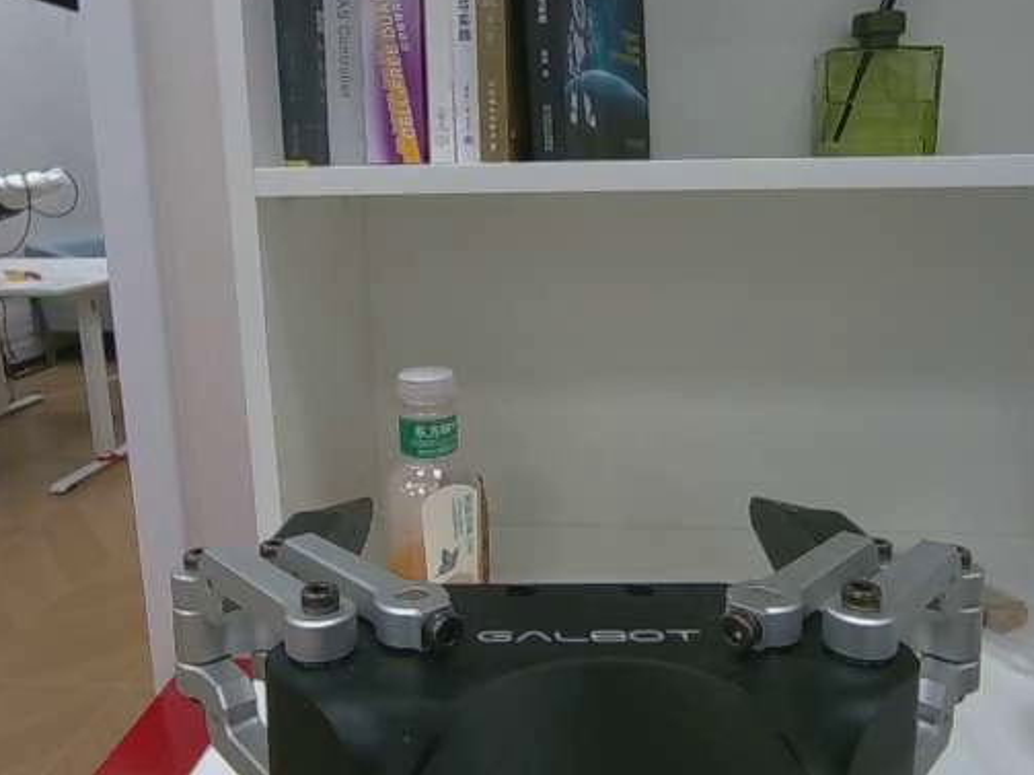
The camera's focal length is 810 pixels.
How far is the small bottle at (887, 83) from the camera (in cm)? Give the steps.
Physical size ≈ 9.5 cm
Edges: (817, 83), (940, 83)
Apparent size = 940 - 817 = 123 px
Distance from the camera = focal length * physical size / apparent size = 810 * 9.5 / 123 = 62.6 cm
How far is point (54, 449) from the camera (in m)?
3.377
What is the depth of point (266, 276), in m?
0.525
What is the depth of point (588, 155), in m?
0.571
